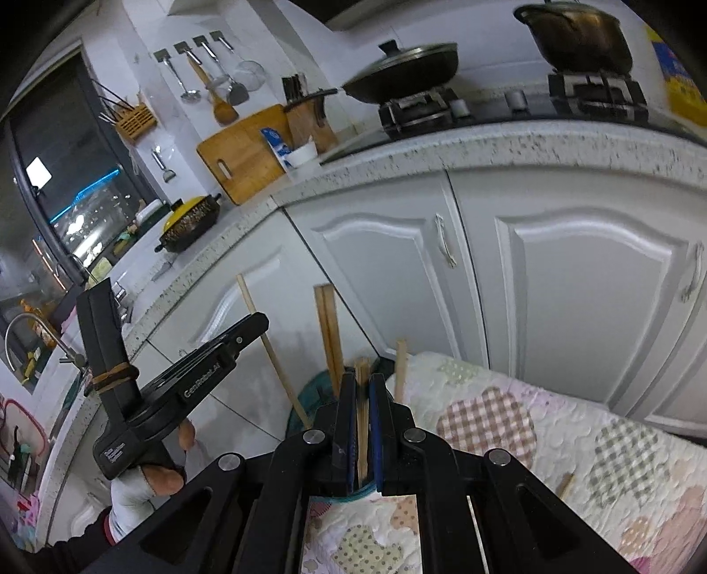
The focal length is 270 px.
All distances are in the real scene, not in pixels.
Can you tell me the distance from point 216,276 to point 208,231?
1.065 ft

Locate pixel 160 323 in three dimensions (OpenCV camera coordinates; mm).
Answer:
(-419, 23, 472)

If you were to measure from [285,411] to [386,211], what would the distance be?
625mm

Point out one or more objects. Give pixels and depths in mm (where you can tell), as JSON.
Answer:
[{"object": "cup", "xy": [314, 394], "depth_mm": 264}, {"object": "quilted patchwork cloth", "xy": [544, 424], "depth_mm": 238}, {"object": "loose chopstick", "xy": [568, 489]}]

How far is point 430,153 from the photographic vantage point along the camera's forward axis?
311 mm

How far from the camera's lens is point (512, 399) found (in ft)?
0.919

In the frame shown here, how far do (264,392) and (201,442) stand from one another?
233 mm

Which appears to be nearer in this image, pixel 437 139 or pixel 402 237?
pixel 437 139

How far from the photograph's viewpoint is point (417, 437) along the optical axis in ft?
0.248

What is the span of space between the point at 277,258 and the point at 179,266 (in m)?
0.262

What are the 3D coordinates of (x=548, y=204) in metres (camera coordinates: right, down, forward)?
(0.257, -0.145, 0.276)

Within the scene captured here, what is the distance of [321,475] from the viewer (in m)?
0.067

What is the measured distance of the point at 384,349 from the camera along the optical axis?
977 millimetres

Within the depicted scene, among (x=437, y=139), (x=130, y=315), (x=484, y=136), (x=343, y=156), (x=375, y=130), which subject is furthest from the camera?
(x=375, y=130)

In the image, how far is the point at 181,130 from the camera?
686mm

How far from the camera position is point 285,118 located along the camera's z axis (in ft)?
2.706

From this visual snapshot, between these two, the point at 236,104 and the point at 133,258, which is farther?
the point at 133,258

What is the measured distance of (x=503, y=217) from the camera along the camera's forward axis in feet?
1.117
